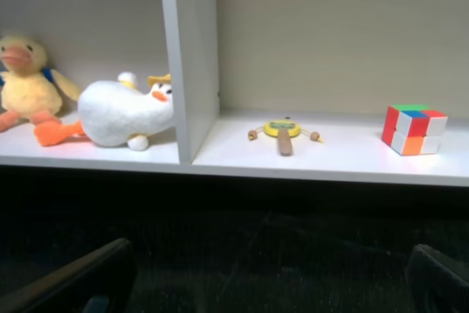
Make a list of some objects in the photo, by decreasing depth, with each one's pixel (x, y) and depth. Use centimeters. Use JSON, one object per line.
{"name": "yellow rattle drum", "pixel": [284, 130], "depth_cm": 38.1}
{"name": "colorful puzzle cube", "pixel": [409, 129], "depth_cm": 33.8}
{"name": "white plush duck", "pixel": [113, 114], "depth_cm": 31.0}

